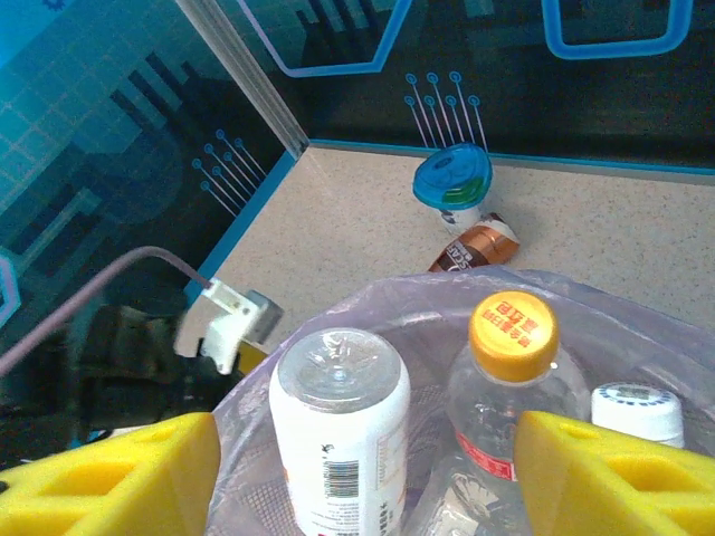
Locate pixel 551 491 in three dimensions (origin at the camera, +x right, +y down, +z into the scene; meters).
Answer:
(0.034, 0.039, 0.078)

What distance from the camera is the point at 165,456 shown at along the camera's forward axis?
7.1cm

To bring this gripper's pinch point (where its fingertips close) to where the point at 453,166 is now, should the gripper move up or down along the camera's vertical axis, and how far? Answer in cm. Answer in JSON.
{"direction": "up", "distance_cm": 16.1}

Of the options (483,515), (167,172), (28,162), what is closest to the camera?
(483,515)

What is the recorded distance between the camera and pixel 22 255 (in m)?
0.625

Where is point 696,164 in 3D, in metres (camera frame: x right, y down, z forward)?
(0.400, -0.128, 0.513)

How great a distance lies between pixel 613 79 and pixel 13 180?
776 mm

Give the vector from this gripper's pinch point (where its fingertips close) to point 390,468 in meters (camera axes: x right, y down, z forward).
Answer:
(0.013, 0.053, 0.102)

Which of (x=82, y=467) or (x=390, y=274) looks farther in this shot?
(x=390, y=274)

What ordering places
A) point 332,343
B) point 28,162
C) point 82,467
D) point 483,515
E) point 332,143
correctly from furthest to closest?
point 332,143 → point 28,162 → point 483,515 → point 332,343 → point 82,467

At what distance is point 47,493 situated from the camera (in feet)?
0.205

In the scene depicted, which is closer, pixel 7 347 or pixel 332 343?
pixel 332 343

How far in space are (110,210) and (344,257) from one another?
0.387 m

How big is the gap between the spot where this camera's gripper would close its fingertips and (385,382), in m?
0.093

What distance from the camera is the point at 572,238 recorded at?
1.735ft

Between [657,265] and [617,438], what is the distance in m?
0.482

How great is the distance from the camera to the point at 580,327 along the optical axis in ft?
0.600

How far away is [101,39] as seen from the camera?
0.636m

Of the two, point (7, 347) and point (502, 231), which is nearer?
point (502, 231)

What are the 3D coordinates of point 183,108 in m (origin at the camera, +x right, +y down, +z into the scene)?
(-0.302, -0.282, 0.749)

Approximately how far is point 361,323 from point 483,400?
73 mm

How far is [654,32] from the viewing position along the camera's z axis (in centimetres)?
42.7

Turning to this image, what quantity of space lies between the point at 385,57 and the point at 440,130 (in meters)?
0.140

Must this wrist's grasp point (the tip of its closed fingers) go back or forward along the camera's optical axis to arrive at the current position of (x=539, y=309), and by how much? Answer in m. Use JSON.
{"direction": "forward", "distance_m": 0.057}

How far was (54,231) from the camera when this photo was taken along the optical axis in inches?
25.51

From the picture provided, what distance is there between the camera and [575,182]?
1.869ft

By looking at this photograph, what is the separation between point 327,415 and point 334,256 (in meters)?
0.516
